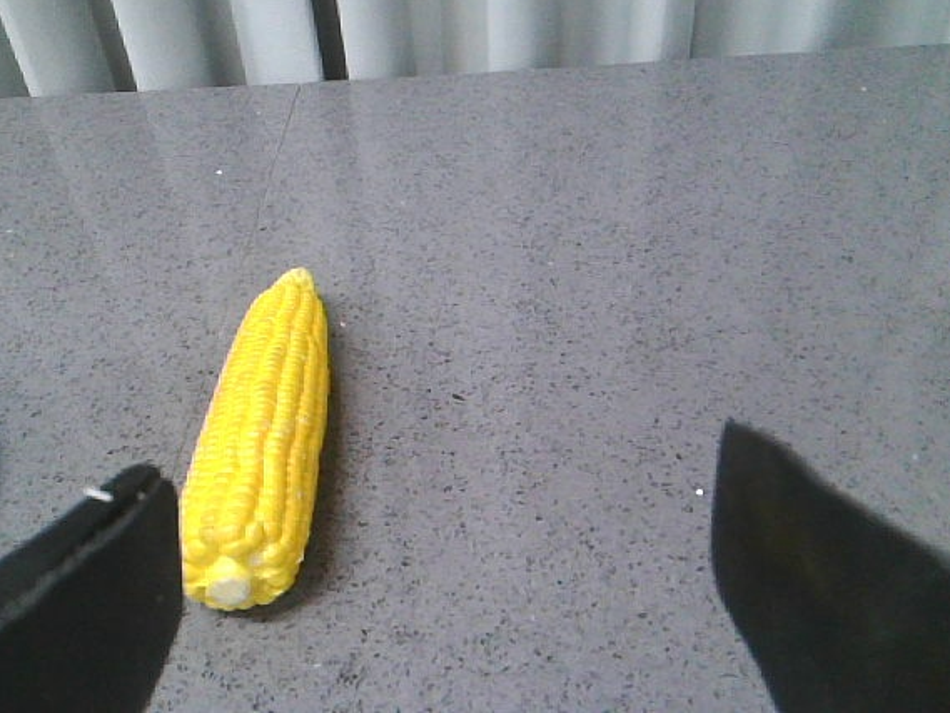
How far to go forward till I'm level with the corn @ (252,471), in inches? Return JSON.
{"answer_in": 6.0}
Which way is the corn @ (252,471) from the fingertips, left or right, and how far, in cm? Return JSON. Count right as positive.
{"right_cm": -6.8}
